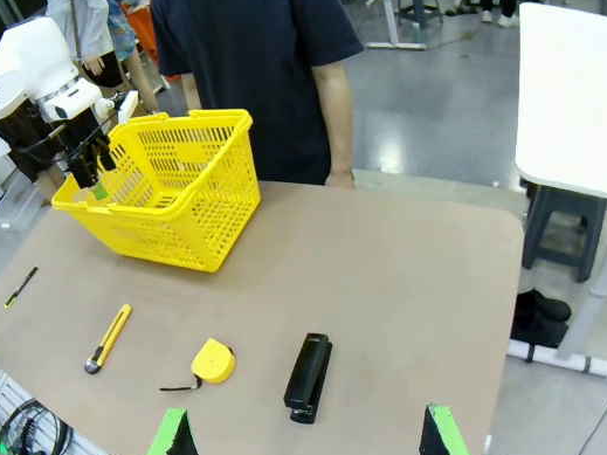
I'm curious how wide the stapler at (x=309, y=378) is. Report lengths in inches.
My estimate is 1.7 inches.

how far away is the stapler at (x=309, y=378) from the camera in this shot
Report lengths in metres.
The camera is 0.527 metres from the stapler at (x=309, y=378).

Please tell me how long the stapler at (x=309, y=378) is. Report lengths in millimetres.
121 millimetres or so.

